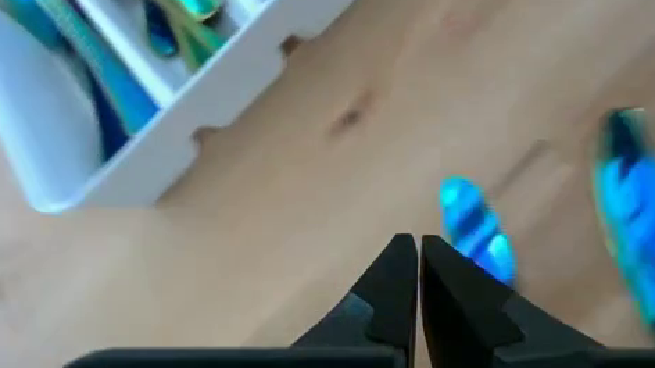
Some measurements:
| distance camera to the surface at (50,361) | 24.0cm |
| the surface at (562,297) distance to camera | 14.6cm |
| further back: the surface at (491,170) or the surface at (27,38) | the surface at (27,38) |
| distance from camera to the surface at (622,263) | 14.1cm |
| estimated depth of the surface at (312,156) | 20.2cm |
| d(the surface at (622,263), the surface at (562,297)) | 2.3cm |
